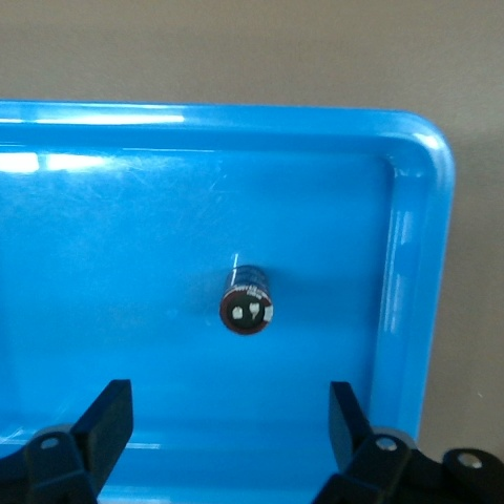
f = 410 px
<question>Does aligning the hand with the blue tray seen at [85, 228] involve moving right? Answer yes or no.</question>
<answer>No</answer>
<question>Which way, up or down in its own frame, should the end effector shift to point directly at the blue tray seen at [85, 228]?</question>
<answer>Up.</answer>
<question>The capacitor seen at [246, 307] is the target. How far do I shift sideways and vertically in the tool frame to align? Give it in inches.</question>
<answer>0.2 inches to the right, 1.1 inches up.</answer>
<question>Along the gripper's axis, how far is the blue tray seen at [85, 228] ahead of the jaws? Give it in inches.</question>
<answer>4.2 inches.</answer>
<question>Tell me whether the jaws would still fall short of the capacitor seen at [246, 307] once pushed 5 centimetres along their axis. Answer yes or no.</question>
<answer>Yes</answer>
